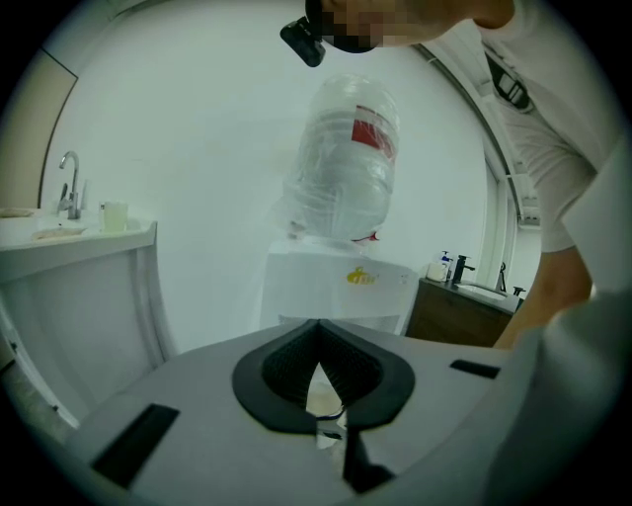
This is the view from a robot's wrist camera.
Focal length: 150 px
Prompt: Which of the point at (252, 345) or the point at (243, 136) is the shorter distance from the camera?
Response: the point at (252, 345)

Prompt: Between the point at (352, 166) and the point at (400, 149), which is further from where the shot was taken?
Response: the point at (400, 149)

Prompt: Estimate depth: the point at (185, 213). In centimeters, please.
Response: 34.7 cm

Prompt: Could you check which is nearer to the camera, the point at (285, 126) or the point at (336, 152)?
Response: the point at (336, 152)

